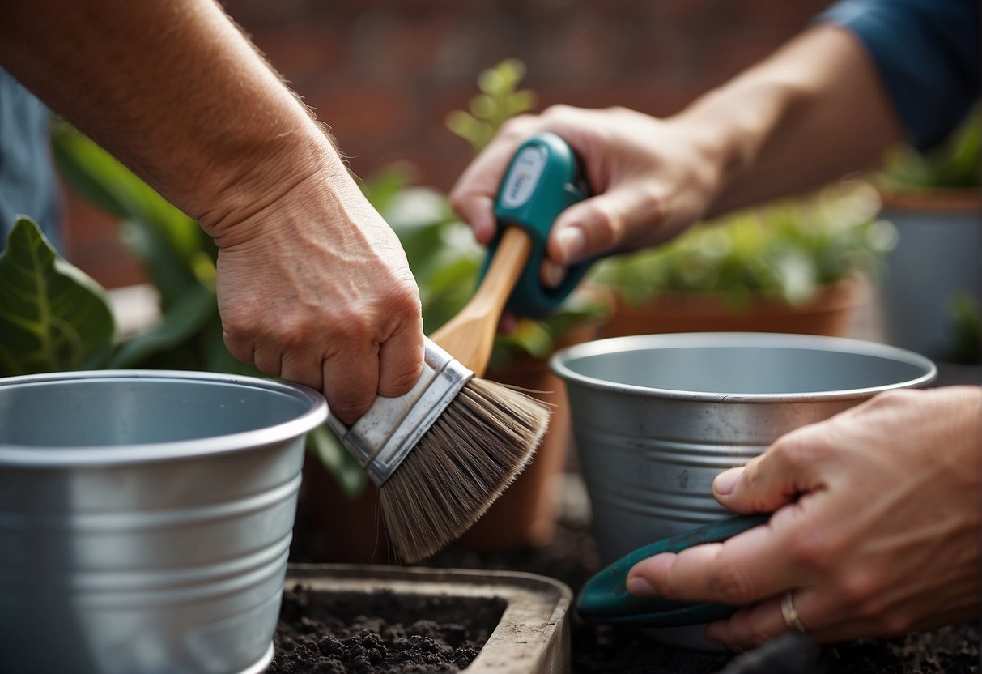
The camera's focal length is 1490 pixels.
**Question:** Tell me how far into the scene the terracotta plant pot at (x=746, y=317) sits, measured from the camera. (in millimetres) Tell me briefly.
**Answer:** Estimated at 1007 millimeters.

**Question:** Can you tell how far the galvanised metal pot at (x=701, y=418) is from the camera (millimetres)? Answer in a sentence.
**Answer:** I'd estimate 643 millimeters.

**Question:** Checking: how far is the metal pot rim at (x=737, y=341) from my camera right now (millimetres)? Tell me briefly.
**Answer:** Depth: 776 millimeters.

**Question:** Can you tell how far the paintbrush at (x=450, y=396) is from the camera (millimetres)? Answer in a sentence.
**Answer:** The paintbrush at (x=450, y=396) sits about 627 millimeters away.

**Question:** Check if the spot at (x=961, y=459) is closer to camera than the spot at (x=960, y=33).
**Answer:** yes

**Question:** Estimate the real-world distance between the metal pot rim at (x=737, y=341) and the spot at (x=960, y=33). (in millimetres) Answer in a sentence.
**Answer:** It comes to 328 millimeters.

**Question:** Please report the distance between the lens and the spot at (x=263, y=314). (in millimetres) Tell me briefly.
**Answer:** About 598 millimeters from the camera.

